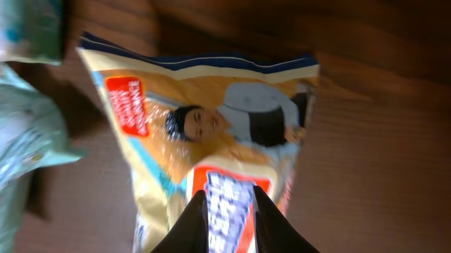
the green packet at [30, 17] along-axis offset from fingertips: 6 cm
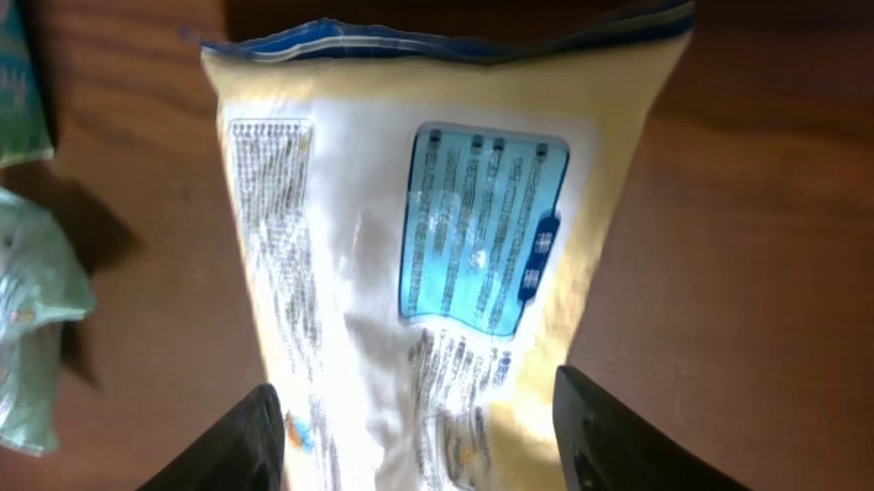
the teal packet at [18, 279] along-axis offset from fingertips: 8 cm
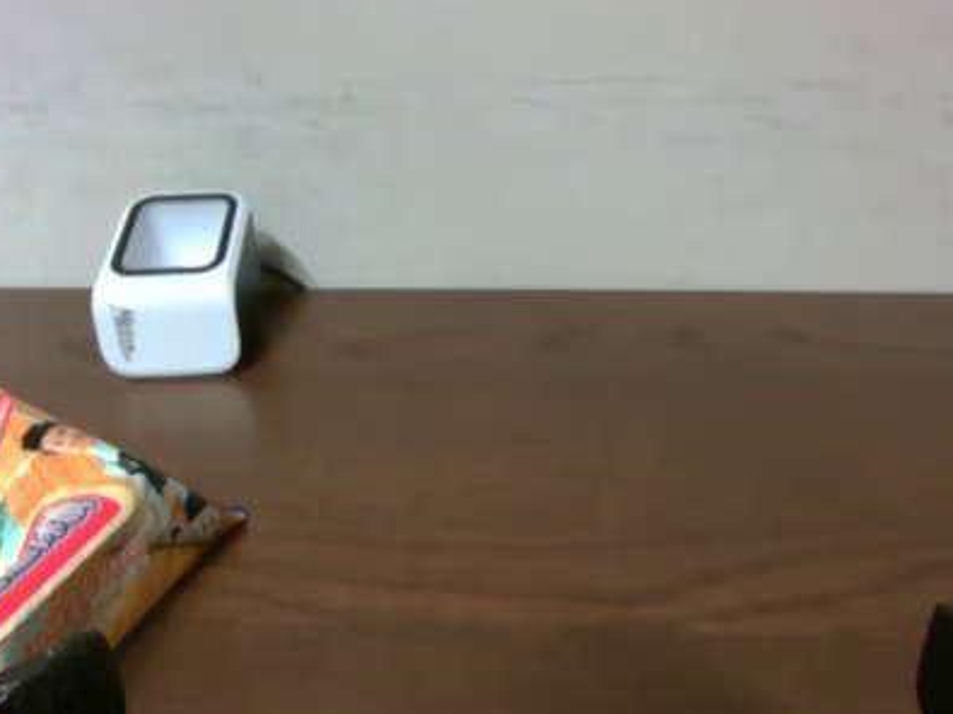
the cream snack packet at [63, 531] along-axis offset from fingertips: 17 cm
